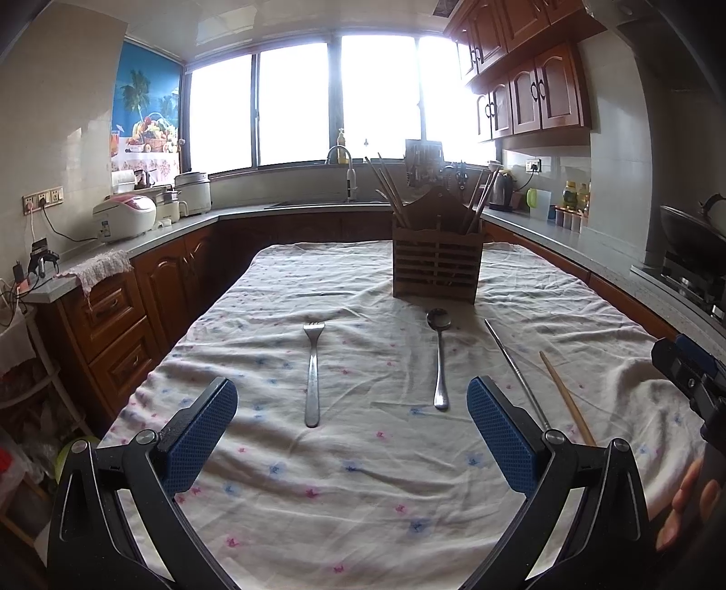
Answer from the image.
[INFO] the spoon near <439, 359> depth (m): 0.306
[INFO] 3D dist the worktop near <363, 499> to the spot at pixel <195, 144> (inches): 105.9
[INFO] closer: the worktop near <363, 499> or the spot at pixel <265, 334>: worktop near <363, 499>
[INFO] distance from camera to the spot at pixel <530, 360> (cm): 28.7
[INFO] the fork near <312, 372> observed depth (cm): 29.3
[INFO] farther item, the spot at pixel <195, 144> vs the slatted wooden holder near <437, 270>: spot at pixel <195, 144>
